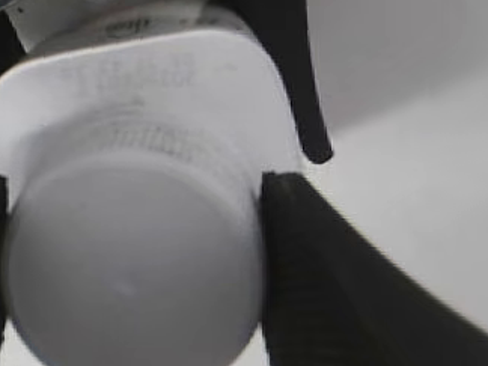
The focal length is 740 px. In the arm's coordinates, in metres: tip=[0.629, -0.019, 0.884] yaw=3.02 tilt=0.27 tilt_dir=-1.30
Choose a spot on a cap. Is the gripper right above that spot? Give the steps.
Cap: pixel (133, 280)
Spot straight below the gripper: (136, 229)
Error right in the picture ≈ 0.002 m
Error up in the picture ≈ 0.000 m
Picture right, in the arm's axes = (cos(yaw), sin(yaw)) = (cos(3.02), sin(3.02)) = (-0.993, 0.121)
Picture up, in the arm's axes = (-sin(yaw), cos(yaw)) = (-0.121, -0.993)
Move = error right * picture right + error up * picture up = 0.002 * (-0.993, 0.121) + 0.000 * (-0.121, -0.993) = (-0.002, 0.000) m
Goal = tip + move = (0.629, -0.019) + (-0.002, 0.000) = (0.627, -0.019) m
Length of the move = sqrt((-0.002)^2 + 0.000^2) = 0.002 m
Lined up (within 0.02 m)? 0.002 < 0.02, so yes
